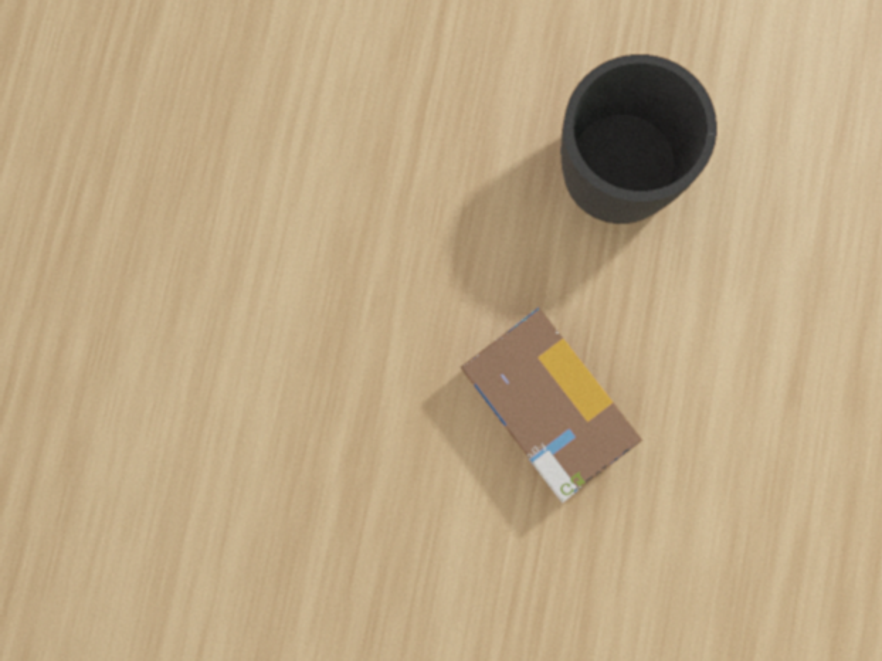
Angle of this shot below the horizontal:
83°
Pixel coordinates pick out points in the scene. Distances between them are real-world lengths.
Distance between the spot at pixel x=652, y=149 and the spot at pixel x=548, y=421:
12.1 centimeters
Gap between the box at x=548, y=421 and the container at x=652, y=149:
4.4 centimeters
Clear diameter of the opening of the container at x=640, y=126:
4.8 centimeters
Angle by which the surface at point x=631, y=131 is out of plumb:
90°
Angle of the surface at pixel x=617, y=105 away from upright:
6°
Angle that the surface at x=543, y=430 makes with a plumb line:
90°
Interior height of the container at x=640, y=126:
4.5 centimeters
